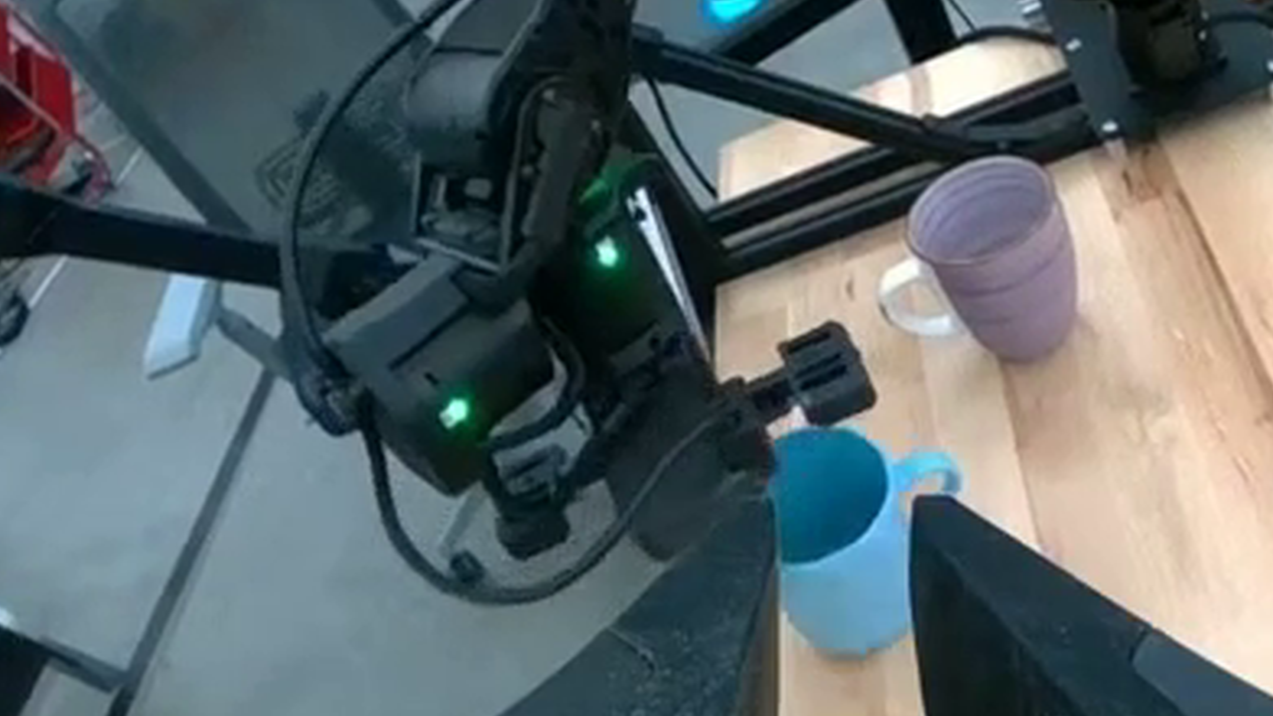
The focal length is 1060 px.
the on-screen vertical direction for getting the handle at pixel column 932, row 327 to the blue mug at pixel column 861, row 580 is down
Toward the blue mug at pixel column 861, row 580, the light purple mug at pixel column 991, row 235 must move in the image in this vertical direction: down.
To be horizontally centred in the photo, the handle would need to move left.
